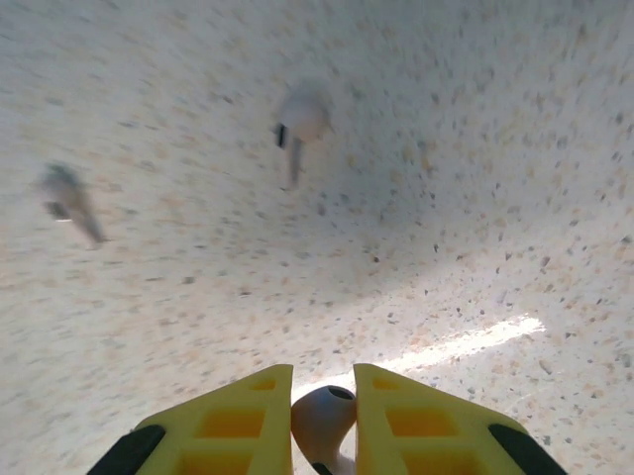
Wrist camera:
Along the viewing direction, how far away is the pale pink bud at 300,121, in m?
0.132
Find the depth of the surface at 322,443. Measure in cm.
8.6
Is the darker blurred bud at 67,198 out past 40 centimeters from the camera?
Nope
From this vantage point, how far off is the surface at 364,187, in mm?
141
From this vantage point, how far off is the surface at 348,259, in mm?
146
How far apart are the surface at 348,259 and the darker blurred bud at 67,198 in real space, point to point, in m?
0.115
